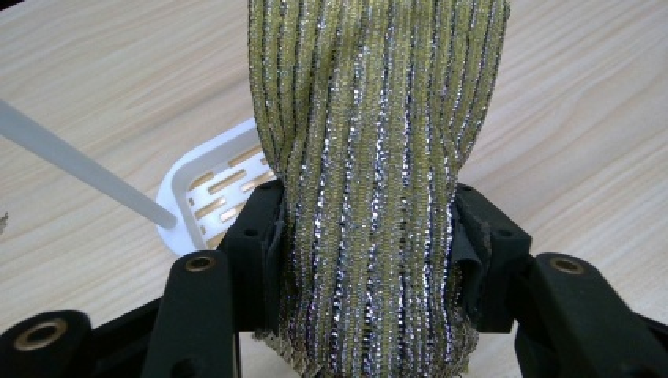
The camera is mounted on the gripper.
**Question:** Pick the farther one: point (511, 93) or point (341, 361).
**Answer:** point (511, 93)

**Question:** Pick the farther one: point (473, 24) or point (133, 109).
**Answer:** point (133, 109)

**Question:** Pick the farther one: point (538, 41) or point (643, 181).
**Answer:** point (538, 41)

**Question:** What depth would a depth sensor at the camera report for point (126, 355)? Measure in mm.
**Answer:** 63

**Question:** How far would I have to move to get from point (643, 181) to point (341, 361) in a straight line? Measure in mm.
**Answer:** 184

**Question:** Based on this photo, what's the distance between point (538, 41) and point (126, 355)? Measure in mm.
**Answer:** 253

